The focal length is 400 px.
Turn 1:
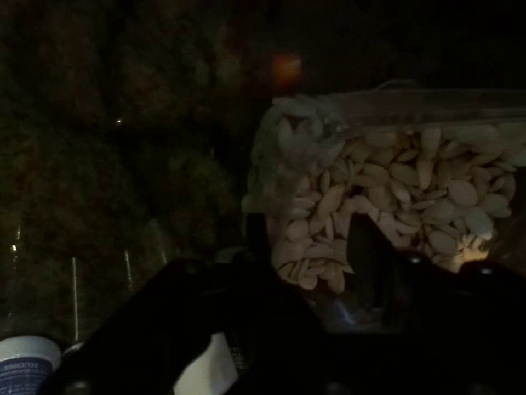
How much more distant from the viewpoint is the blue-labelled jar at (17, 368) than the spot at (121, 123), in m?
0.038
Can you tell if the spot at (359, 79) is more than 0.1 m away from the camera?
yep
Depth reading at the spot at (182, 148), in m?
0.196
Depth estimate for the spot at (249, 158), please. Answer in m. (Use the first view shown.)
0.215
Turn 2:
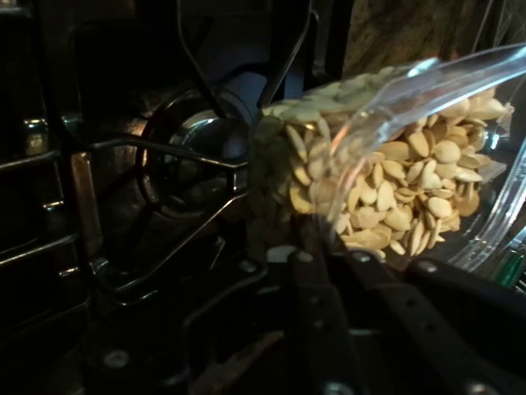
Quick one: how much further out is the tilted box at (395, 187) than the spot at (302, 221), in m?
0.065
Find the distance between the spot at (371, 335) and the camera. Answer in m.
0.098
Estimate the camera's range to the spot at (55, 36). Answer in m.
0.194
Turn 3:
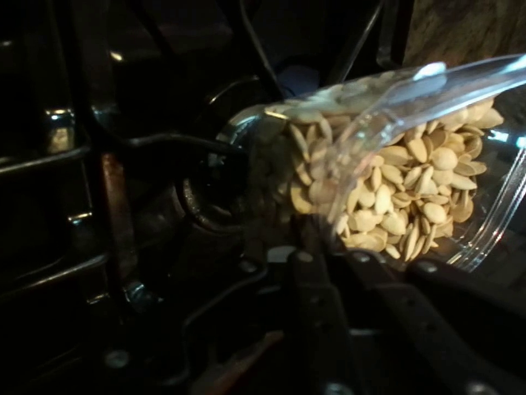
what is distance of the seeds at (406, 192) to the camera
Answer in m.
0.225
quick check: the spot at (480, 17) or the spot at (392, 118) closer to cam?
spot at (392, 118)
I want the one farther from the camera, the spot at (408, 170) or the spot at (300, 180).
spot at (408, 170)
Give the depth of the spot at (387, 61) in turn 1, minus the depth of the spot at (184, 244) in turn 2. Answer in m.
-0.092
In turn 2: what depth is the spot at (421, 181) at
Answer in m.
0.221
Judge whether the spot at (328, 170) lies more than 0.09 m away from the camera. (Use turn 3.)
yep
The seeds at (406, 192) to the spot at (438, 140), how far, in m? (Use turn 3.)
0.032
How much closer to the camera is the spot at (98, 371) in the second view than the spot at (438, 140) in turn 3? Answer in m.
0.142
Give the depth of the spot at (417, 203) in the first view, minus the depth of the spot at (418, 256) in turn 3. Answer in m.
-0.035
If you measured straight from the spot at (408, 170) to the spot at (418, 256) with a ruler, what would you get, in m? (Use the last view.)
0.056
